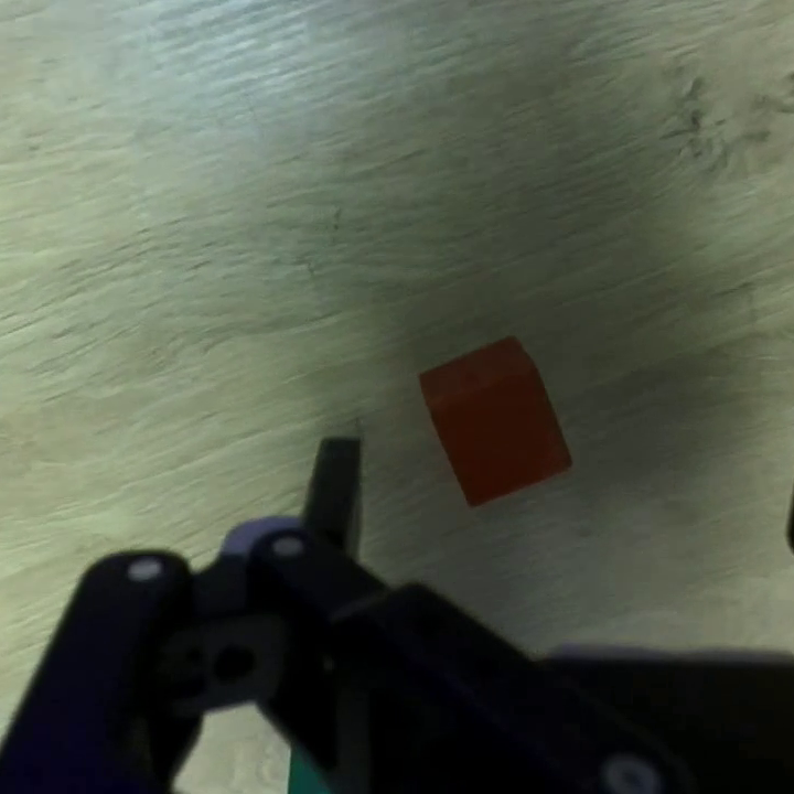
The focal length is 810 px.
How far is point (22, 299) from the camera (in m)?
0.275
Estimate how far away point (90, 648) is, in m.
0.098
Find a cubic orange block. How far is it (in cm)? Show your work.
Location: (500, 428)
Edge pixels: (468, 353), (522, 487)
Apparent span = √((522 − 468)² + (487 − 353)²) = 144 px
Real span ≈ 5.1 cm
Depth = focal length × real span / apparent span = 810 × 5.1 / 144 = 28.7 cm
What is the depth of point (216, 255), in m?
0.276
